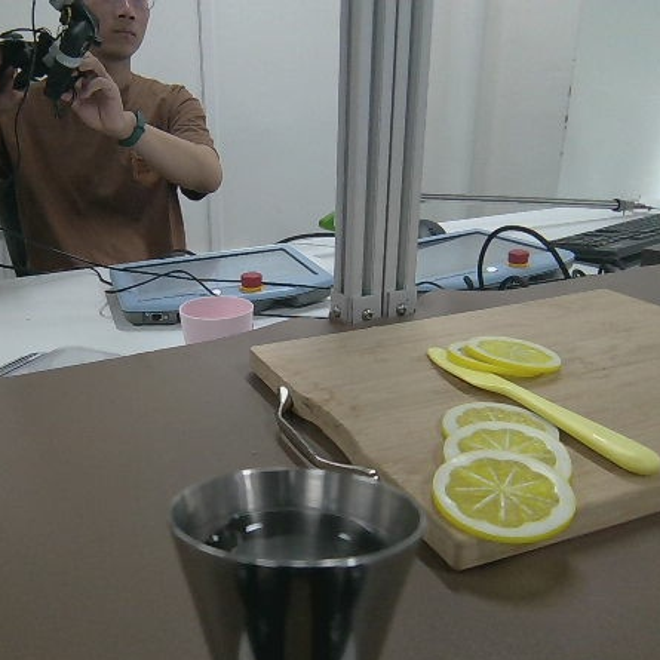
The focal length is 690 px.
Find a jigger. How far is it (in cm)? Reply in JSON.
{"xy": [321, 592], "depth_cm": 13.7}
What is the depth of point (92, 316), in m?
0.951
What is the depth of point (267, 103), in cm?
246.0
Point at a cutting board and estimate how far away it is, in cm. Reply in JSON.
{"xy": [638, 356], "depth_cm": 45.0}
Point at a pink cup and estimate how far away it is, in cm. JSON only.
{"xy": [209, 318], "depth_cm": 73.3}
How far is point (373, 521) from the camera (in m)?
0.172
